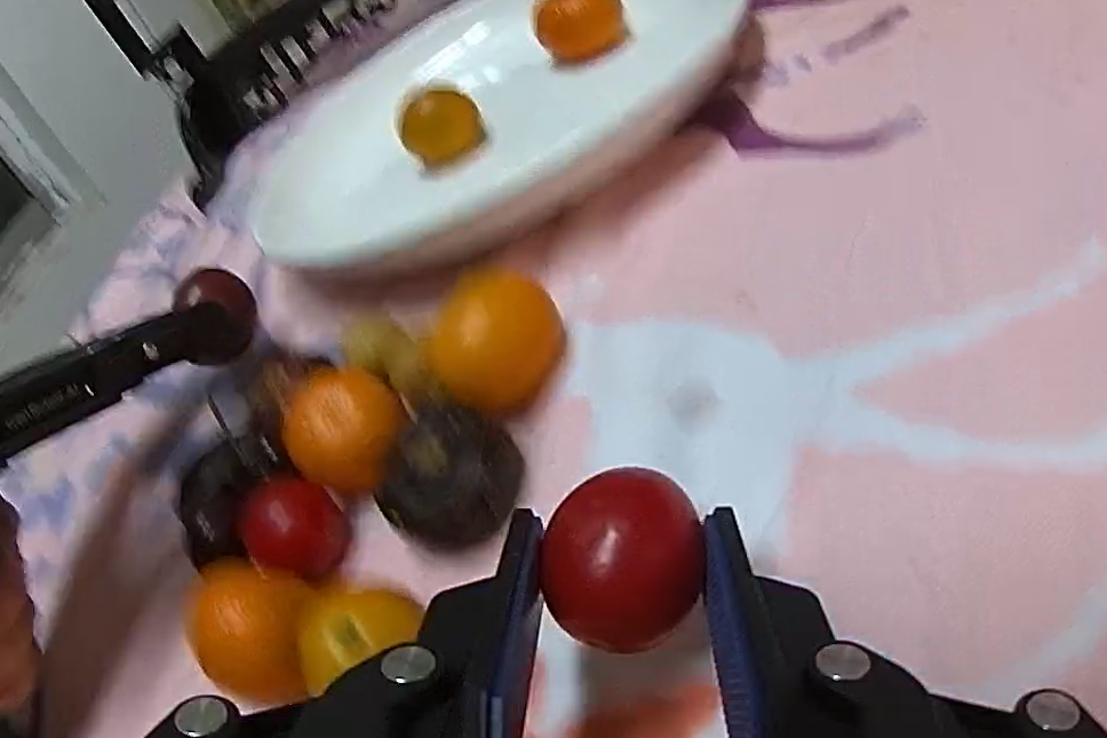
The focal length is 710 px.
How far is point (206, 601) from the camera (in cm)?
15.0
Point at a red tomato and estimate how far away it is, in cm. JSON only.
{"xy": [621, 547], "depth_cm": 10.7}
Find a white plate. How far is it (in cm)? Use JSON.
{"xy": [348, 201], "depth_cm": 33.3}
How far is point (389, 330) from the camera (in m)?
0.221
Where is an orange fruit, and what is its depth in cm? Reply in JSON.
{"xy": [341, 423], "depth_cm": 19.2}
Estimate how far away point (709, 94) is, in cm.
27.3
